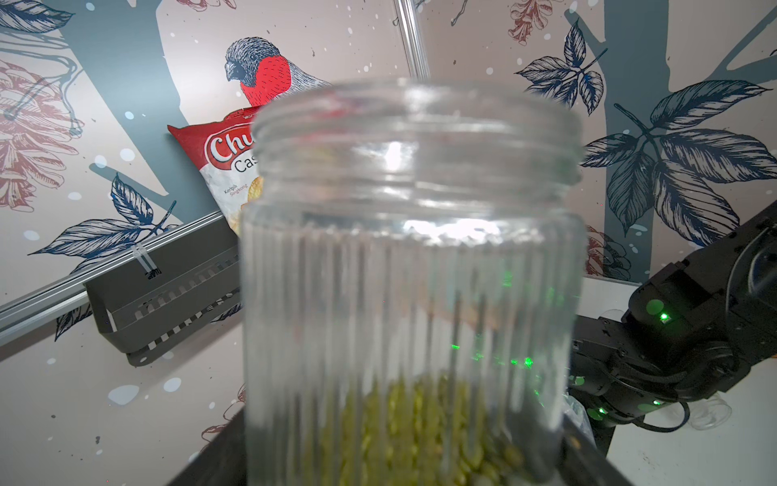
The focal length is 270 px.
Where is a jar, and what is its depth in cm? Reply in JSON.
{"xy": [368, 380], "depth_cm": 6.3}
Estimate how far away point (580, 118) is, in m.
0.597
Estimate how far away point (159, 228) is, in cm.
44.8
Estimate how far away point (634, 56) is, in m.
0.504
